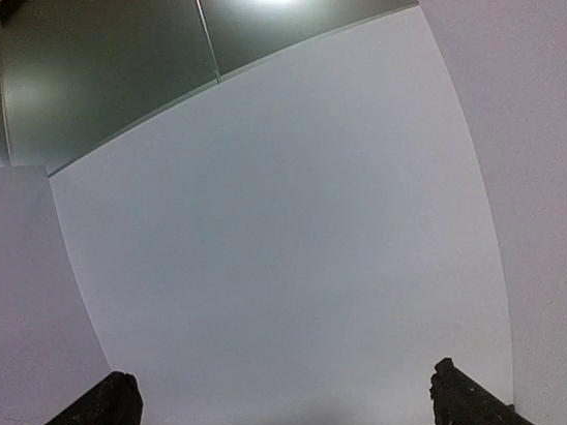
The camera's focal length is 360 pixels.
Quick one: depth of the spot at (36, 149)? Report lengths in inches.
38 inches

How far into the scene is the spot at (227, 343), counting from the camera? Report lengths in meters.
0.84 meters

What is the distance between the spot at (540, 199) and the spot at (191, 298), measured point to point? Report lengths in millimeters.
760 millimeters

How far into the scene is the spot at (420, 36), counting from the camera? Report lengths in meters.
0.59 meters

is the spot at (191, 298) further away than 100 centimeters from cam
no

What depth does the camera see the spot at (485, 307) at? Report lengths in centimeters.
64 centimeters

